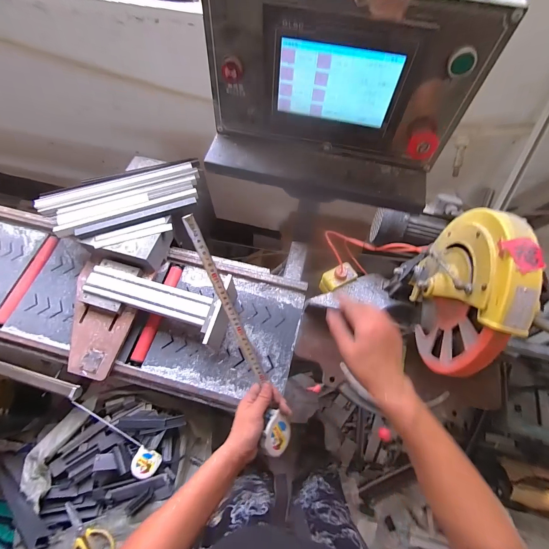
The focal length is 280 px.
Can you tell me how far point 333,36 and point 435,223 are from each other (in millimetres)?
571

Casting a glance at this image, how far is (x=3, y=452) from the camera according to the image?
1.275 meters

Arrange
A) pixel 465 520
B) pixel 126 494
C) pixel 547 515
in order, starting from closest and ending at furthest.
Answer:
pixel 465 520 < pixel 126 494 < pixel 547 515

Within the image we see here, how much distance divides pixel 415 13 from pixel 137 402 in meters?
1.009

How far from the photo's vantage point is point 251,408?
47.8 centimetres

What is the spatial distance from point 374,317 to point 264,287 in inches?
21.39

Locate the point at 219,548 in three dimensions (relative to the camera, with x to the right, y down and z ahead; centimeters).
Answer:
(-6.6, 32.5, 33.5)

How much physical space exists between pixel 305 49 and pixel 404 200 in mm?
246

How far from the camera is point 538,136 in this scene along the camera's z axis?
2.314ft

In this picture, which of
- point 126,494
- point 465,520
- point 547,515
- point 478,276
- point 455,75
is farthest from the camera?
point 547,515

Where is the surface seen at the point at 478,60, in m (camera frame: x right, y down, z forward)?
(0.239, -0.252, 0.331)

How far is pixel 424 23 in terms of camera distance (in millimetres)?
314

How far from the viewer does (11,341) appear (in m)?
0.831

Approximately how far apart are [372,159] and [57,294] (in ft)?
3.235

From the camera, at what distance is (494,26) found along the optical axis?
12.05 inches

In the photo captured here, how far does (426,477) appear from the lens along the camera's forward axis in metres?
0.345

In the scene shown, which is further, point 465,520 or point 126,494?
point 126,494

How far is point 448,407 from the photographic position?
77.6cm

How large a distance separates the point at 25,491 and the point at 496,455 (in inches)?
66.47

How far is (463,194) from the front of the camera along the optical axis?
0.976 metres

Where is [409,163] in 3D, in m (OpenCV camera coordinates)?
(0.218, -0.179, 0.456)
